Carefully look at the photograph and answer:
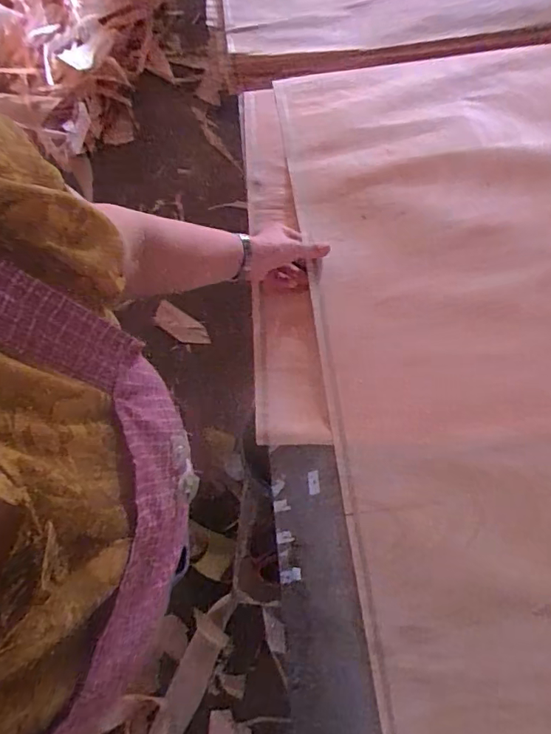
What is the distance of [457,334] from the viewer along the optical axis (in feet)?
2.291

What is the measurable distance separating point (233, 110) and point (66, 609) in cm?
168.7

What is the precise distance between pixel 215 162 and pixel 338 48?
0.537 metres

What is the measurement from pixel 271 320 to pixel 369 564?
0.341m

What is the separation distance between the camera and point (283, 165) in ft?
2.538

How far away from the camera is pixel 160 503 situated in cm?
31.4

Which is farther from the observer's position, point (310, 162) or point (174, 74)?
point (174, 74)

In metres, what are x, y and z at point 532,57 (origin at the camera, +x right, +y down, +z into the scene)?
(0.429, -0.518, 0.848)

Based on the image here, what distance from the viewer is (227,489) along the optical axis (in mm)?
1370

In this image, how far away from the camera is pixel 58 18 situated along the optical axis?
1642mm

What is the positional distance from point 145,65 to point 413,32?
0.923 metres

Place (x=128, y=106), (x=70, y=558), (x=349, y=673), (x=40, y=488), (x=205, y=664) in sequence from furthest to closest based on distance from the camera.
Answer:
1. (x=128, y=106)
2. (x=205, y=664)
3. (x=349, y=673)
4. (x=70, y=558)
5. (x=40, y=488)

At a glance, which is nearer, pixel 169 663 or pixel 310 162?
pixel 310 162

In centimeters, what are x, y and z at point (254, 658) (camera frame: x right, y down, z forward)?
(-5.3, 72.9, 126.8)

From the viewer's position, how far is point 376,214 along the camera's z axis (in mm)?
740

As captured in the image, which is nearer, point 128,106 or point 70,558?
point 70,558

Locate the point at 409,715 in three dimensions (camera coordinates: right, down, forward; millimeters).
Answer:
(151, 392, 571)

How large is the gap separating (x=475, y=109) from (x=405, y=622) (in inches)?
29.62

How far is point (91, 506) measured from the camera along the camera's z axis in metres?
0.255

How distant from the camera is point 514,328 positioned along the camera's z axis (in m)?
0.697

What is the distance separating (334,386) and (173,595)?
0.908 metres

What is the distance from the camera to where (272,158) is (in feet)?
2.548

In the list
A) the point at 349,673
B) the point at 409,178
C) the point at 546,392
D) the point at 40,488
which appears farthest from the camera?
the point at 409,178
